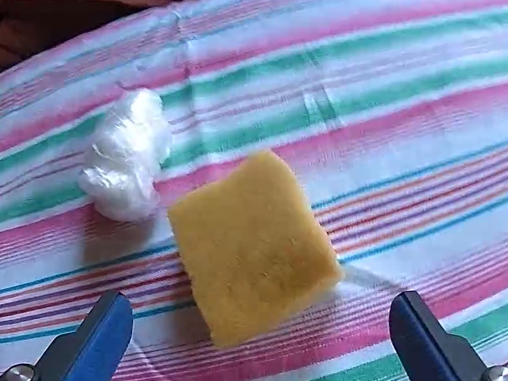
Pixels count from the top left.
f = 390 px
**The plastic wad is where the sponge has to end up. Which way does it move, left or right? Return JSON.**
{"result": "left"}

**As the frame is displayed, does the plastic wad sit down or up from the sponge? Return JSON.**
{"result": "up"}

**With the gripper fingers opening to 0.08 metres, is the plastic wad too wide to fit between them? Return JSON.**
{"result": false}

